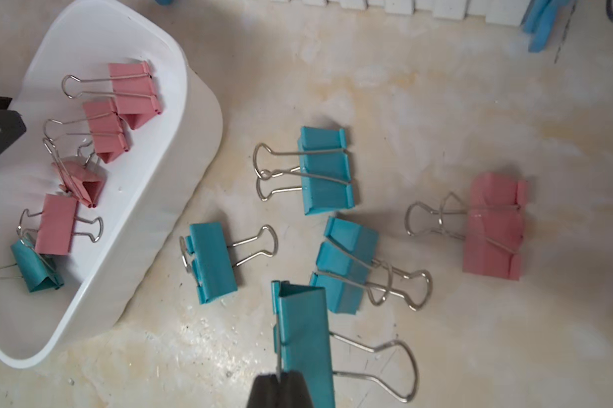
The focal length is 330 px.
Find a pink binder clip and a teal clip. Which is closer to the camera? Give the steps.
Pink binder clip: at (59, 212), depth ≈ 30.4 cm
Teal clip: at (323, 169), depth ≈ 21.2 cm
Depths: 21.2 < 30.4
Answer: teal clip
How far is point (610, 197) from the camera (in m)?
0.170
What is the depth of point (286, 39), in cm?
25.5
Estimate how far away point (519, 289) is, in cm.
18.0
